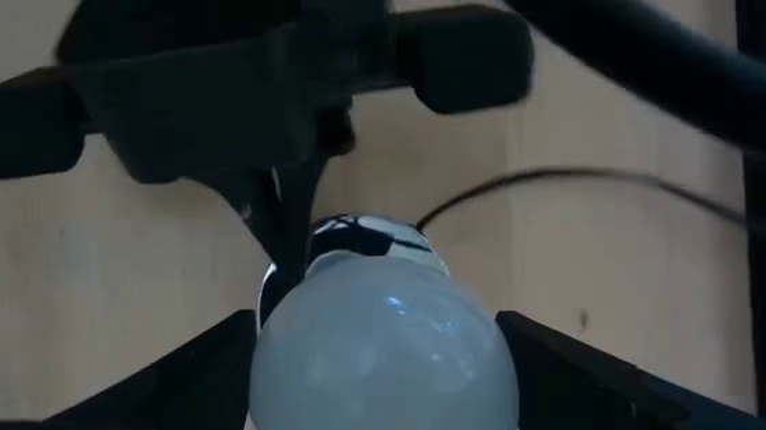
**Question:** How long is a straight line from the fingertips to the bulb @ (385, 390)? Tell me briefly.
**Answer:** The gap from the gripper tips to the bulb @ (385, 390) is around 26 mm.

